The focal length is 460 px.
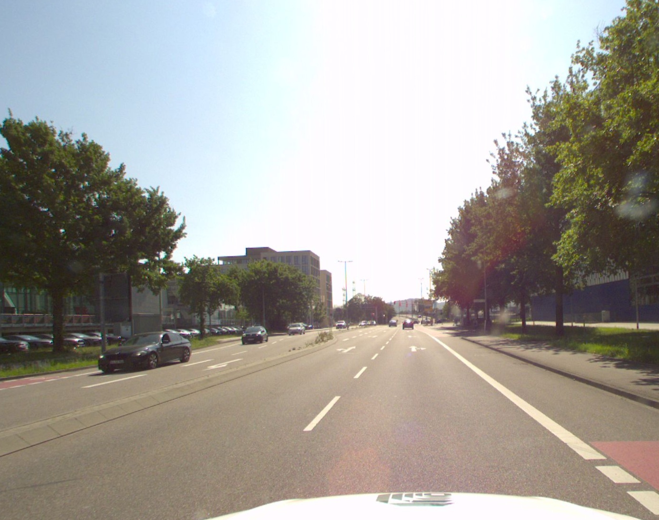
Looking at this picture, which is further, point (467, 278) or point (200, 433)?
point (467, 278)

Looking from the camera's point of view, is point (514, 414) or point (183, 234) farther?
point (183, 234)

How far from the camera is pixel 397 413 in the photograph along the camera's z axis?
733cm

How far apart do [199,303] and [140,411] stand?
1767 inches

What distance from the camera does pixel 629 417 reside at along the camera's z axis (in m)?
6.04

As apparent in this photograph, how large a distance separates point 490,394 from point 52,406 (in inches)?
345

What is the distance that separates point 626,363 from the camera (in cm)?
1152

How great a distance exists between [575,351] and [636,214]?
252 inches

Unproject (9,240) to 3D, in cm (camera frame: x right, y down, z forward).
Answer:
(-1574, -76, 2675)

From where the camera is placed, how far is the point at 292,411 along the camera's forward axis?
7828 millimetres

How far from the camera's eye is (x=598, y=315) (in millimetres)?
53945

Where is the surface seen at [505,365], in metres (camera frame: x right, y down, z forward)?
(5.88, 3.42, 14.22)

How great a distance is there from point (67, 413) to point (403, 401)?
5.96 metres

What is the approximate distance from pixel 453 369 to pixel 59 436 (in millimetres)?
9907

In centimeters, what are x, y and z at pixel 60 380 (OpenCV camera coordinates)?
(-881, 411, 1686)

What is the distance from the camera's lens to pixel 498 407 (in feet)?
23.9

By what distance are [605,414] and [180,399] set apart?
802cm

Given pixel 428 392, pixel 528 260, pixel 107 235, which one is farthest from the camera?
pixel 528 260

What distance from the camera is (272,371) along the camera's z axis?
14450 millimetres

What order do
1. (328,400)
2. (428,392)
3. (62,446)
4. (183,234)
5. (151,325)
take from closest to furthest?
(62,446), (328,400), (428,392), (183,234), (151,325)

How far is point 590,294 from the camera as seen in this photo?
186 feet

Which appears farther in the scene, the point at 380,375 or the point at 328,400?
the point at 380,375

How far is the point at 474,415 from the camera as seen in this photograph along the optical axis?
6.76m
